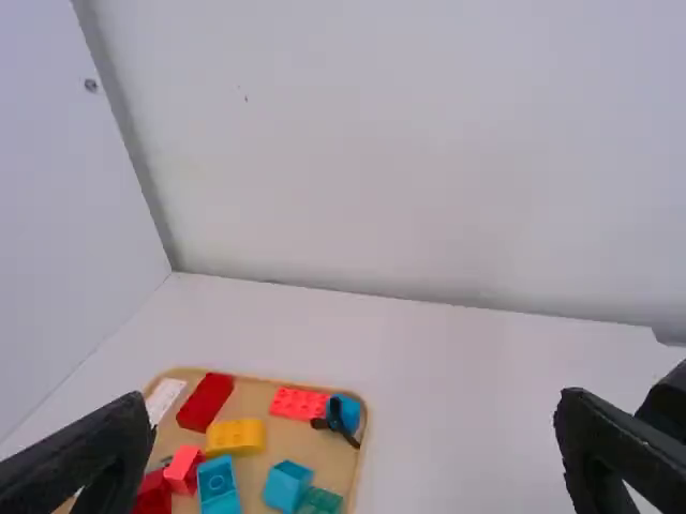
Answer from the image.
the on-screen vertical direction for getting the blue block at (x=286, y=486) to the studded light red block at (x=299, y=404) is up
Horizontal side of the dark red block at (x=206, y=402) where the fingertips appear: right
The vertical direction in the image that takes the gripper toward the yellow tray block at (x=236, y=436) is down.
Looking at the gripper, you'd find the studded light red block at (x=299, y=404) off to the left in this shot.
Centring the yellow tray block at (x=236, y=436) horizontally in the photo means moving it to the right.
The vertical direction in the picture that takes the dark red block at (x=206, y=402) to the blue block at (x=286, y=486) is down.
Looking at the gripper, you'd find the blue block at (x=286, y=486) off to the left in this shot.
